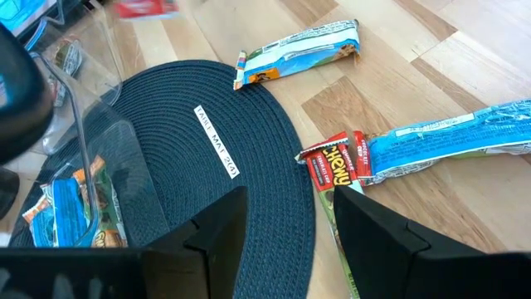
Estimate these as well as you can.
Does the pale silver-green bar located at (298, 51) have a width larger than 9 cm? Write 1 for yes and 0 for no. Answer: 0
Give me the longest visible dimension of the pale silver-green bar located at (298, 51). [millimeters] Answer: 115 mm.
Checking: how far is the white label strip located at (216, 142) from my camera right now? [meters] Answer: 0.263 m.
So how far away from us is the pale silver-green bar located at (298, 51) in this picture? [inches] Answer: 9.5 in.
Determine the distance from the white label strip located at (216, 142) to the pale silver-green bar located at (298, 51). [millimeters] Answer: 115 mm.
